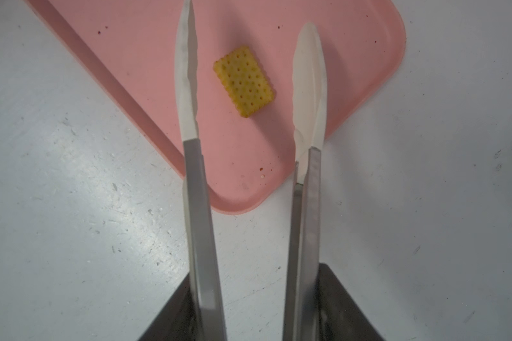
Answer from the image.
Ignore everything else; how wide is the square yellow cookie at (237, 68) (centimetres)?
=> 3.2 centimetres or so.
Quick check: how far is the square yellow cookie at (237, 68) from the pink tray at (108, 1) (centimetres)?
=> Just about 11.2 centimetres.
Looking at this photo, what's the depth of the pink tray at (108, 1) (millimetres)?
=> Approximately 169 millimetres.
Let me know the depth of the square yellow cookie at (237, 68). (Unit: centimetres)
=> 17.0 centimetres, roughly.
